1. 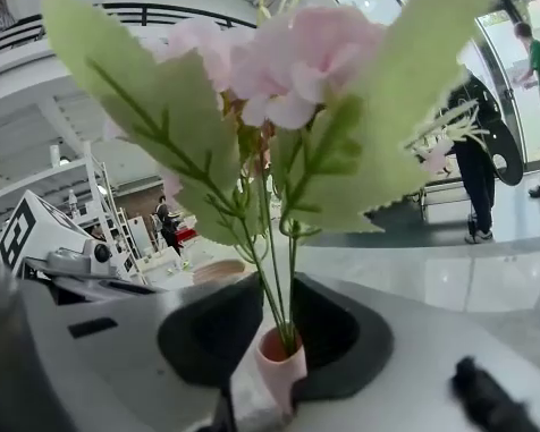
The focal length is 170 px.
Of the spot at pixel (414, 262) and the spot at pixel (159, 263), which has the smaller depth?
the spot at pixel (414, 262)
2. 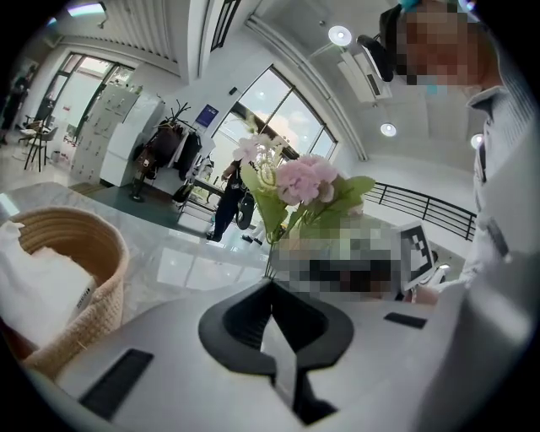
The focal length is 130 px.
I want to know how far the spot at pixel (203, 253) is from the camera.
roughly 35.4 centimeters
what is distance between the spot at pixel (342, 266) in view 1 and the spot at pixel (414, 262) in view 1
roughly 15.4 centimeters
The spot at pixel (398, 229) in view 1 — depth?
roughly 171.5 centimeters
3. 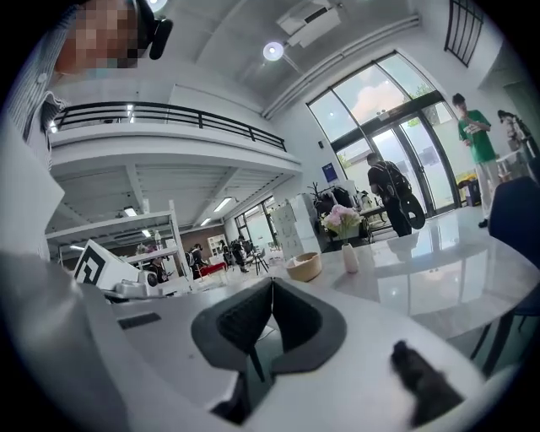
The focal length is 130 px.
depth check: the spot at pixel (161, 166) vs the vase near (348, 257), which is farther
the spot at pixel (161, 166)
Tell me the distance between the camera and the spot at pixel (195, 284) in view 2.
roughly 22.7 centimeters
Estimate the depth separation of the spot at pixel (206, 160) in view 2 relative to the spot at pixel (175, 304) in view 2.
roughly 216.9 centimeters
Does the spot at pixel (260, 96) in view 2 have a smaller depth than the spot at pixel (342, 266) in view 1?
nope
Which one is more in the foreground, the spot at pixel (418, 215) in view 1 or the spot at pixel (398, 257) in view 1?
the spot at pixel (398, 257) in view 1
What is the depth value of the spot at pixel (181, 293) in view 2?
roughly 18.5 centimeters
